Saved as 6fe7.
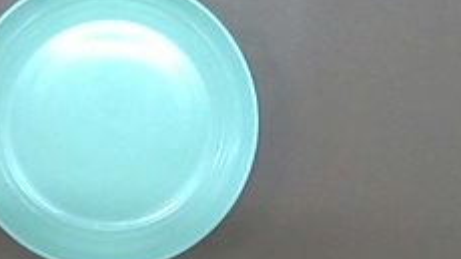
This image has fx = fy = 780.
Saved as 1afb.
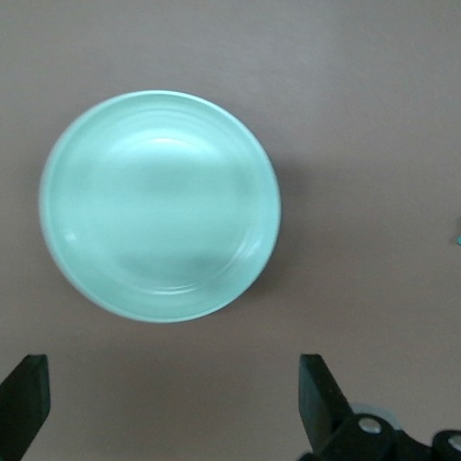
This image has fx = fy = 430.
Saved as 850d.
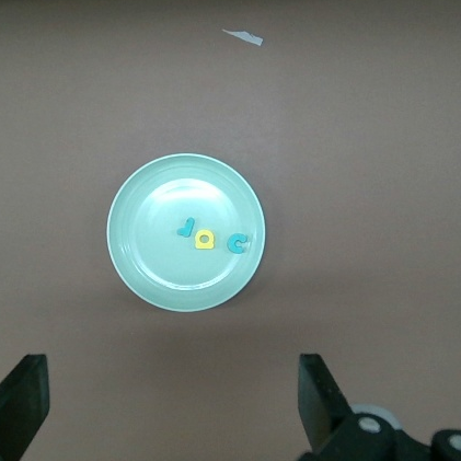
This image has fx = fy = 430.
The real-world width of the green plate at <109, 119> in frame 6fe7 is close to 7.8 in.
